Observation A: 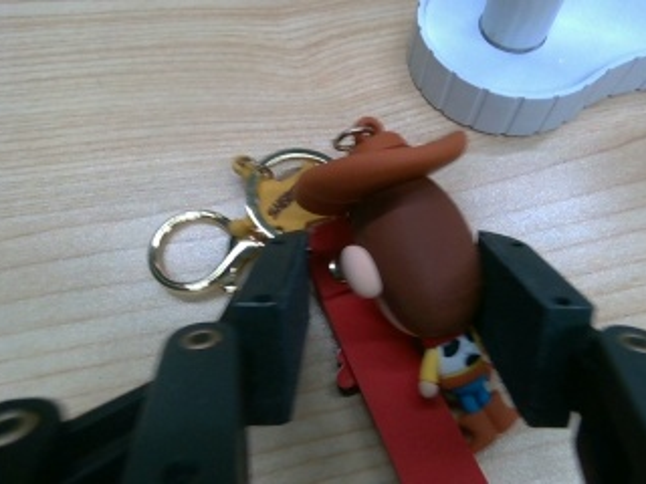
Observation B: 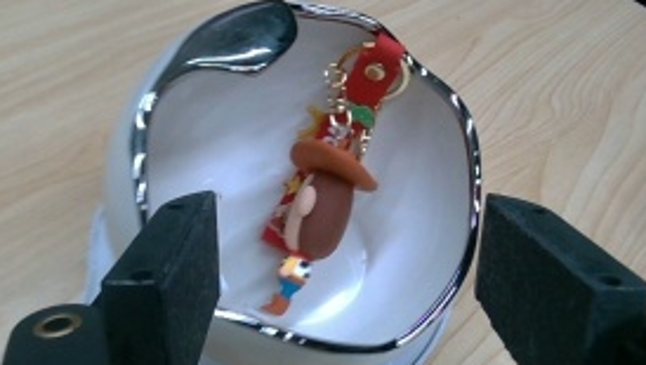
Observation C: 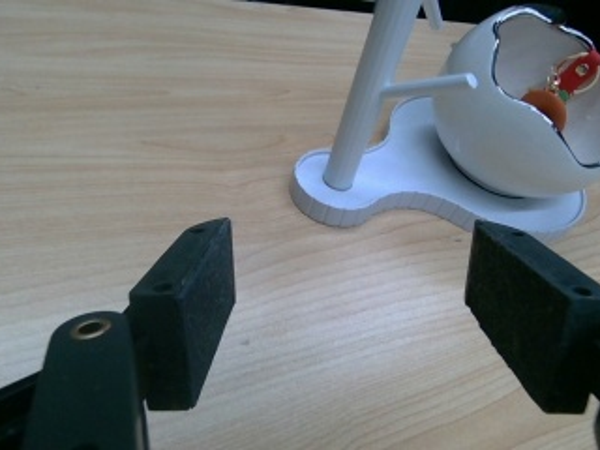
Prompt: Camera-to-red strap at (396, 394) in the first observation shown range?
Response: About 3.3 inches.

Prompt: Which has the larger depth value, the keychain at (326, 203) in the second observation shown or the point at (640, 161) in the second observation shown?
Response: The point at (640, 161) in the second observation shown.

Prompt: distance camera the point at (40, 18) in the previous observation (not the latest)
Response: About 12.7 inches.

